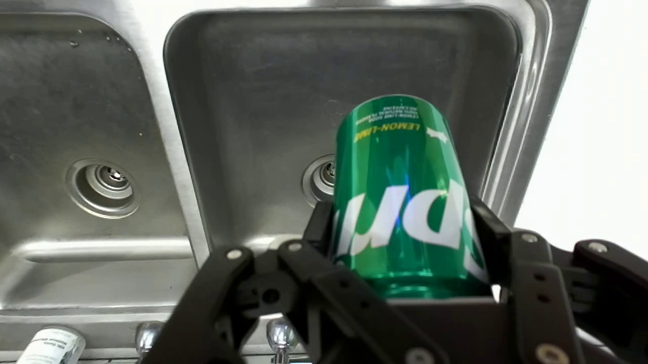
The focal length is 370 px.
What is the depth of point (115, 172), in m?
0.62
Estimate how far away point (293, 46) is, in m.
0.48
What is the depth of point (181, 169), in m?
0.43
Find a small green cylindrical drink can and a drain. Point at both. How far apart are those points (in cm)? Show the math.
Small green cylindrical drink can: at (406, 240), depth ≈ 12.3 cm
Drain: at (97, 181), depth ≈ 62.1 cm
Offset in the image plane ≈ 41.2 cm
Depth offset = 62.1 - 12.3 = 49.8 cm
Distance = √(offset in the image plane² + depth offset²) = √(41.2² + 49.8²) = 64.6 cm
